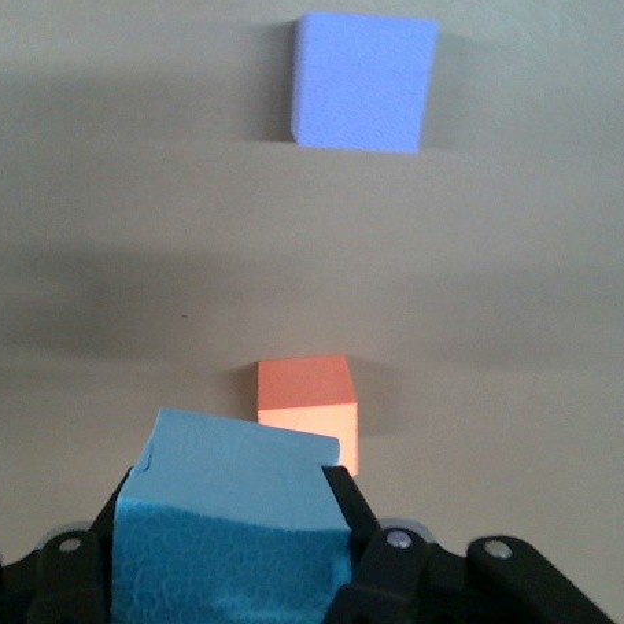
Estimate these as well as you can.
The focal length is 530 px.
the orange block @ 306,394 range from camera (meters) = 0.34
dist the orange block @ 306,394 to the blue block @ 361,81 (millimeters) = 191
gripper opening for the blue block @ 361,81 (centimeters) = 6
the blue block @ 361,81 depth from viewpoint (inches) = 10
